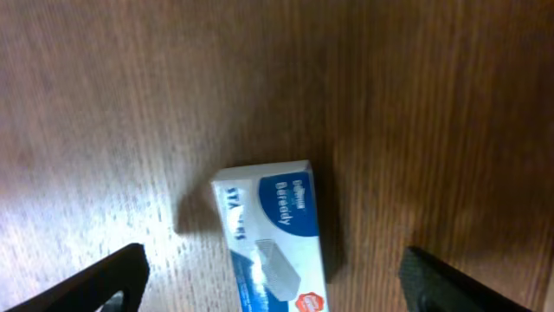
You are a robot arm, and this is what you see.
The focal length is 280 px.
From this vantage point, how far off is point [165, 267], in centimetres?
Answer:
About 11.3 cm.
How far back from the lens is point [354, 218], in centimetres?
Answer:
About 9.9 cm from the camera.
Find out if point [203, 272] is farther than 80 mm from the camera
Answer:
yep
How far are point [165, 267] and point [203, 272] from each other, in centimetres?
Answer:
My estimate is 1.6 cm.
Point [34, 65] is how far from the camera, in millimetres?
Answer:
Looks like 97 mm.
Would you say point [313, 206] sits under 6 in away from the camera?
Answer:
yep
